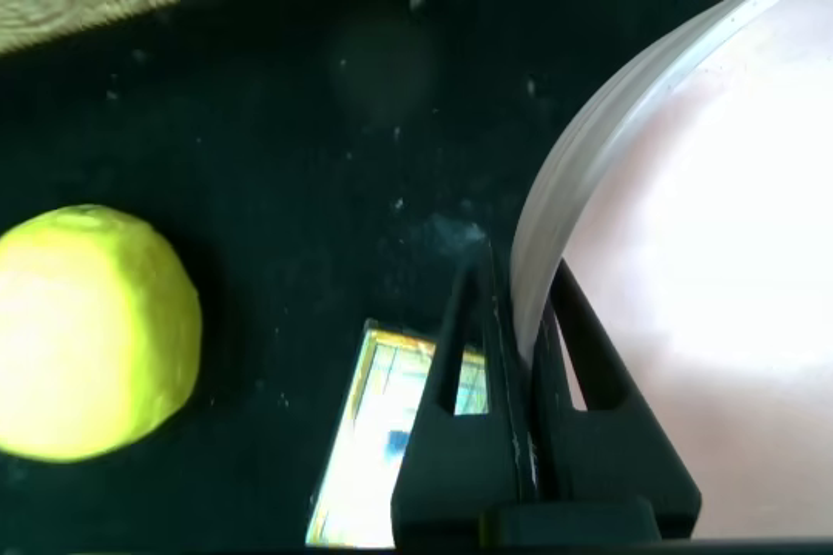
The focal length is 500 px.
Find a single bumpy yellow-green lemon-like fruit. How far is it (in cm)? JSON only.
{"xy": [77, 333], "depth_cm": 13.7}
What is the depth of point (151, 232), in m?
0.162
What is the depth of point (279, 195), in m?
0.191
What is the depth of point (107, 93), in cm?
17.3
